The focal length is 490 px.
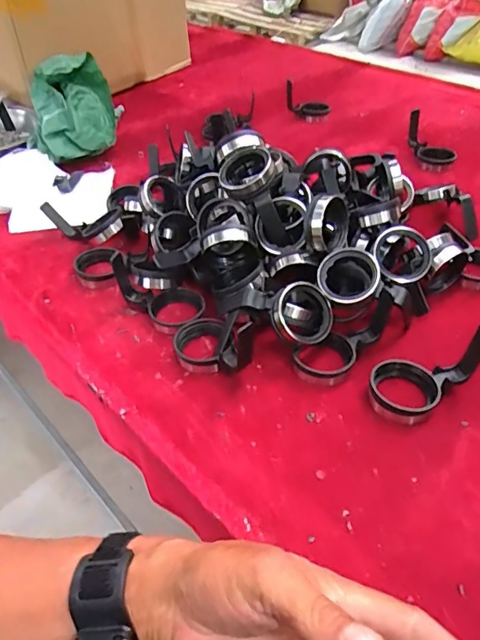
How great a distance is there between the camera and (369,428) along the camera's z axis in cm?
49.4

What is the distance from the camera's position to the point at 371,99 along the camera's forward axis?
1.231m

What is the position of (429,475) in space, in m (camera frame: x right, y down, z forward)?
(0.175, 0.144, 0.456)

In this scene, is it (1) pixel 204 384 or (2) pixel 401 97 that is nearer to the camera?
(1) pixel 204 384

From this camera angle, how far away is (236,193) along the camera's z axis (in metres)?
0.590

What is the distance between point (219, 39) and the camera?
1.864 metres

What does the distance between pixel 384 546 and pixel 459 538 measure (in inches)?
2.53

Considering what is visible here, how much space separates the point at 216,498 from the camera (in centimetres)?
43.2

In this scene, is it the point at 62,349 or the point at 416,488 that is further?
the point at 62,349

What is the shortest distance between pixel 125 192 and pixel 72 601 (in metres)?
0.575

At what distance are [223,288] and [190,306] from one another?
0.222ft

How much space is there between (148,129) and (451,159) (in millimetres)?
624

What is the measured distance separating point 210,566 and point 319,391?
0.981 ft

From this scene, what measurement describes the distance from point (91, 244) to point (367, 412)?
1.433 ft

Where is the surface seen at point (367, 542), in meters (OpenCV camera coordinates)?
(0.106, 0.185, 0.407)

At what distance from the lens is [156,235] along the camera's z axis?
0.649 meters

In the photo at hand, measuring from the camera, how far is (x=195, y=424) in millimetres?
495

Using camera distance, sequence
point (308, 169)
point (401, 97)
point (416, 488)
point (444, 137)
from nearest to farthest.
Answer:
point (416, 488) → point (308, 169) → point (444, 137) → point (401, 97)

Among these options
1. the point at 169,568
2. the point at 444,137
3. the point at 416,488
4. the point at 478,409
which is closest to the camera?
the point at 169,568

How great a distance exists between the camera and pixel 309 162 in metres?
0.692

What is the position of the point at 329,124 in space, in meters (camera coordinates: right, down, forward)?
(0.205, -0.450, 1.132)

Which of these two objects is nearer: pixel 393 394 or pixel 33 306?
pixel 393 394

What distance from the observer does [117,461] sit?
4.323ft
